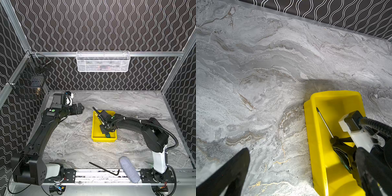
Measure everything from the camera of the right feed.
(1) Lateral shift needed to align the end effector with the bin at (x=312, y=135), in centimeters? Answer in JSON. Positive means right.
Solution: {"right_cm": 2.3}
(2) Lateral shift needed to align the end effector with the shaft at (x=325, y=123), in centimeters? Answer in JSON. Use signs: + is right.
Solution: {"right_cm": 6.7}
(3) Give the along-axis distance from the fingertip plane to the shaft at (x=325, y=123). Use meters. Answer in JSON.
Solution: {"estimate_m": 0.201}
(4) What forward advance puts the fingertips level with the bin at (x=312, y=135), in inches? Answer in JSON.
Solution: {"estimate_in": 5.7}
